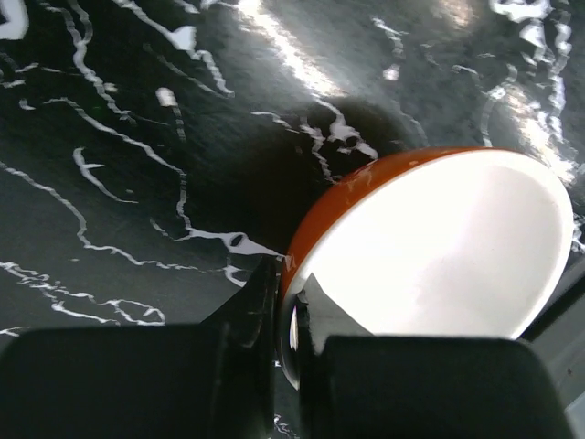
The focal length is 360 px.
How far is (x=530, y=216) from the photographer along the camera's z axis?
136 mm

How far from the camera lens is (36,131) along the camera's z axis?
0.121m

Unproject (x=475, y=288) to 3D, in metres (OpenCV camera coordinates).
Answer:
(0.079, 0.029, 0.154)

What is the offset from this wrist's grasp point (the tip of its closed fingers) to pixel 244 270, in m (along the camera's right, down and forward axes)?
(-0.021, 0.003, 0.019)

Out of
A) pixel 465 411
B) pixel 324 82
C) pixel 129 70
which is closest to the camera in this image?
pixel 465 411

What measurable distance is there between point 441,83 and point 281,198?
0.086 m

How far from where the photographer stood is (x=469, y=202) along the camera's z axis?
0.148m

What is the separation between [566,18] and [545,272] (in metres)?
0.114

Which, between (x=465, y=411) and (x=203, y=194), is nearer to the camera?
(x=465, y=411)

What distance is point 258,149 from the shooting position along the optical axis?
14.5cm

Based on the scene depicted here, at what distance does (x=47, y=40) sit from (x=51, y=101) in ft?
0.060

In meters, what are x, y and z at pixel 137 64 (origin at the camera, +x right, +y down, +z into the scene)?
(-0.053, -0.054, 0.121)

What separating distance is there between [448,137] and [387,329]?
94 millimetres

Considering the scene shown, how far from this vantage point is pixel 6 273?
0.138m

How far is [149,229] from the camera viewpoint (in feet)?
0.482

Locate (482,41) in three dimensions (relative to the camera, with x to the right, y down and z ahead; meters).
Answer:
(0.081, -0.078, 0.152)

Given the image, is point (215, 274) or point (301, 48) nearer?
point (301, 48)

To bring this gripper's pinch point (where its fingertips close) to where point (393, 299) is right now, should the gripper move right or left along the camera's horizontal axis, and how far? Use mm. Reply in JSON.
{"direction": "right", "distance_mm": 47}

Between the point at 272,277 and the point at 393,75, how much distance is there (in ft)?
0.319

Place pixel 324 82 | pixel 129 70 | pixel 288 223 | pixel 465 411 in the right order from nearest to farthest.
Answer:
pixel 465 411 → pixel 129 70 → pixel 324 82 → pixel 288 223

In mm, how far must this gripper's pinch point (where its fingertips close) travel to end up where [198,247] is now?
41

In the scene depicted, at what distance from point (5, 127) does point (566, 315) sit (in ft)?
1.146

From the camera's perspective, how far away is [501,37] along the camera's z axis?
0.503 feet

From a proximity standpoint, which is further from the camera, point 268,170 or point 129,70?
point 268,170

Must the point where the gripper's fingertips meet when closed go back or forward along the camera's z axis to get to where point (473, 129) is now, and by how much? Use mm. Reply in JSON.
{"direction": "forward", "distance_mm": 21}

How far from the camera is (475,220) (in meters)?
0.151

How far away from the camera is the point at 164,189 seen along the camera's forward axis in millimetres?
142
